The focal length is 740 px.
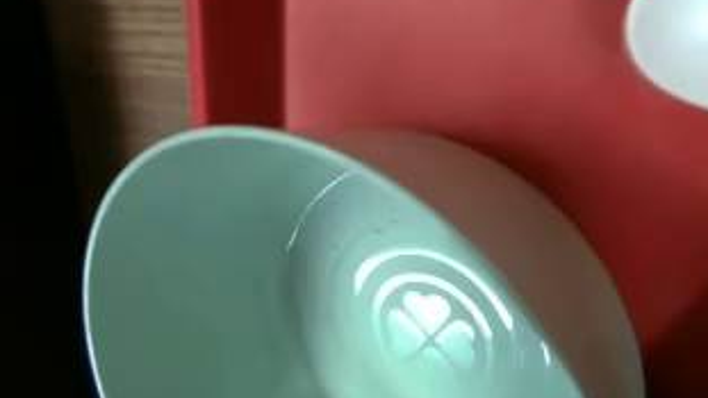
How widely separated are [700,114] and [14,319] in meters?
0.19

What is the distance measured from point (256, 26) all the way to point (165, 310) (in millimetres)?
65

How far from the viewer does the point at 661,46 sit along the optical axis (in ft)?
0.35

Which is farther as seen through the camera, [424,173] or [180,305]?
[180,305]

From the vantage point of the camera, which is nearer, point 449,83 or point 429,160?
point 429,160

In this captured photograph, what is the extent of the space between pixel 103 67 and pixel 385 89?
0.316 feet

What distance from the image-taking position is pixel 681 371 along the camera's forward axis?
134 millimetres

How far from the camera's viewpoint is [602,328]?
0.377 feet

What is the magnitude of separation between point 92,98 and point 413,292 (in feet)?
0.38

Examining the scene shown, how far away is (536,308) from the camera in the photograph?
3.68 inches

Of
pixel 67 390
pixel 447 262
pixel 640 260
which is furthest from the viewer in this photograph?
pixel 67 390

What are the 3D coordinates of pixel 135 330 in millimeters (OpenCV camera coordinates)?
(-46, 28, 164)

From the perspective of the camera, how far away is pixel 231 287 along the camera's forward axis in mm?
173

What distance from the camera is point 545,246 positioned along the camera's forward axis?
115mm

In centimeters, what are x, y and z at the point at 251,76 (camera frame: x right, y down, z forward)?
(-2.2, -2.8, 16.9)

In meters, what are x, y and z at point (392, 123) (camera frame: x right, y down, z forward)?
(0.009, -0.016, 0.158)

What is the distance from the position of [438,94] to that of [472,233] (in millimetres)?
57

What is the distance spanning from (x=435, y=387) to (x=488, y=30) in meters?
0.08

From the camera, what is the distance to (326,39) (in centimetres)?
16.2

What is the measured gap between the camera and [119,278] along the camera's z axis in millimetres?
157

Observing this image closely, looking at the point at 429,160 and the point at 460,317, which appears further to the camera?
the point at 460,317

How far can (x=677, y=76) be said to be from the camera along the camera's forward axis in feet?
0.35

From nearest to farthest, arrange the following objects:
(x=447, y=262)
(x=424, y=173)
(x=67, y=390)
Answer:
(x=424, y=173) → (x=447, y=262) → (x=67, y=390)
